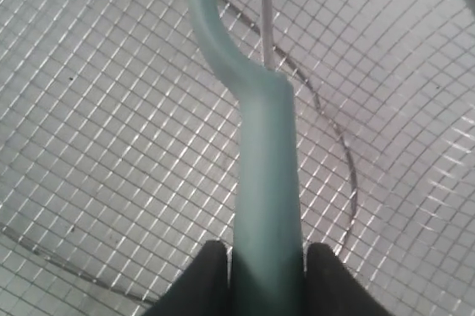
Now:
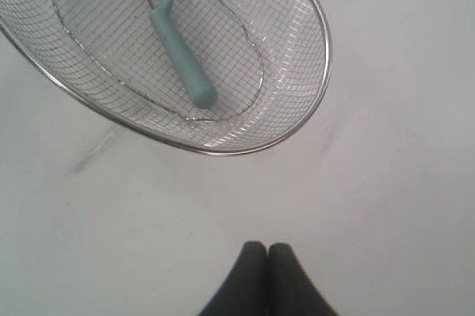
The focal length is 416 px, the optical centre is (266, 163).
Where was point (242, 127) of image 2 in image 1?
hidden
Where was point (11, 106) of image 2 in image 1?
out of view
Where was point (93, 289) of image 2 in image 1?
out of view
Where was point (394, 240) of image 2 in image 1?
out of view
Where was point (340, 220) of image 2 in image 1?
out of view
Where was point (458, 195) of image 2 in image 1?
out of view
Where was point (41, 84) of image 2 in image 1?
out of view
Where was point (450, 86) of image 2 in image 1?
out of view
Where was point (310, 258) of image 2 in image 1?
out of view
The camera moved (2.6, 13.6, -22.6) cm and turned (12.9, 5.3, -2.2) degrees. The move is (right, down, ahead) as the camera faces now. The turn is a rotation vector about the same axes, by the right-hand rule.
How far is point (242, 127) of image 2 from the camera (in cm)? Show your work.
In image 1: hidden, so can't triangulate
Depth ≈ 39.2 cm
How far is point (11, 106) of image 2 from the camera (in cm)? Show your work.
In image 1: out of view, so can't triangulate
Depth ≈ 34.9 cm
